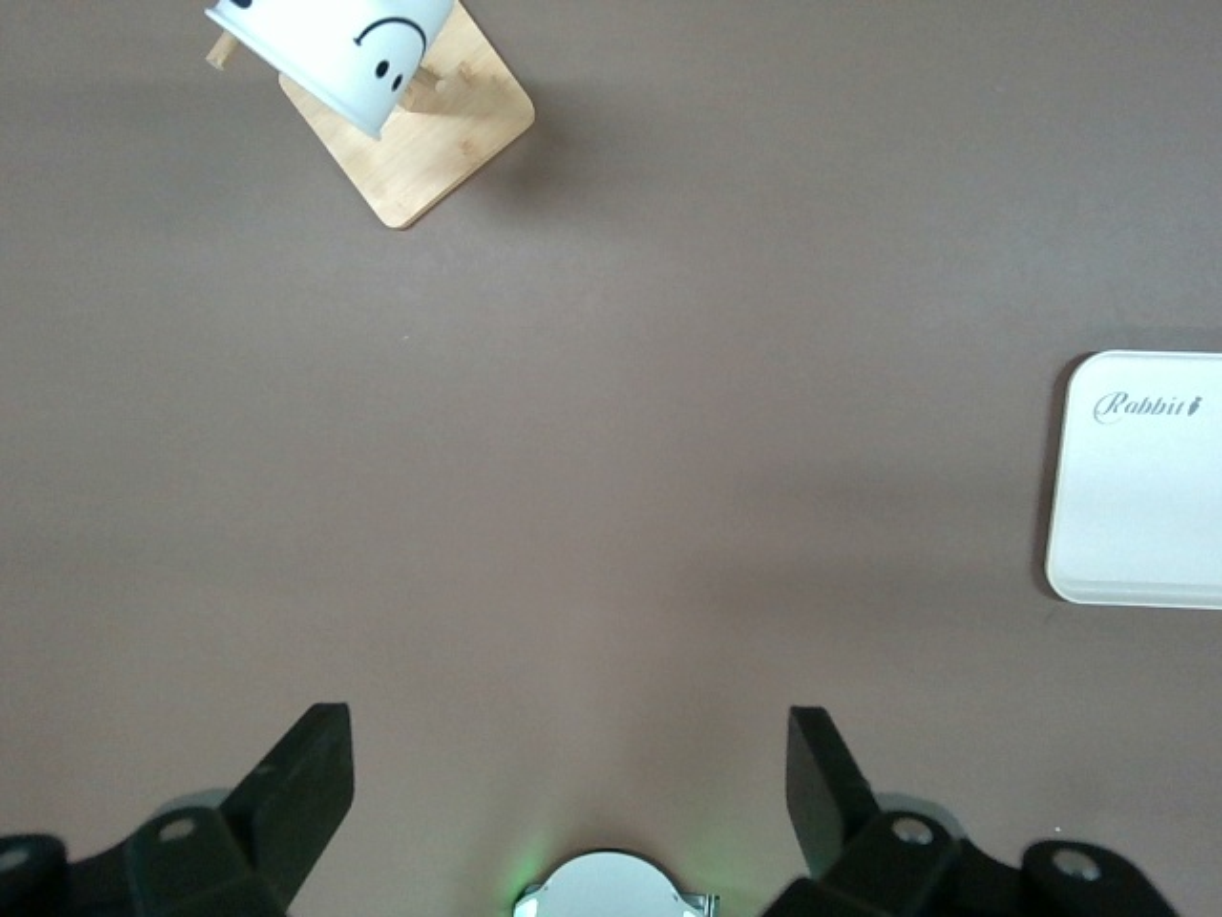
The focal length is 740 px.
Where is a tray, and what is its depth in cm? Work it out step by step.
Location: (1146, 497)
Edges: (1131, 606), (1138, 352)
Span in pixels = √((1138 - 1131)² + (606 - 352)²) = 254 px
True span ≈ 22.2 cm
Distance = focal length · true span / span in pixels = 740 · 22.2 / 254 = 64.7 cm
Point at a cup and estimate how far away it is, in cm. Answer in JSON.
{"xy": [354, 48], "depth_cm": 36.3}
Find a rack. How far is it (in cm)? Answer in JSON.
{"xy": [430, 142], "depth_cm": 61.3}
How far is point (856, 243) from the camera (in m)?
0.619
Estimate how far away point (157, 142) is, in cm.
63.5
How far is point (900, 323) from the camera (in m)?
0.628
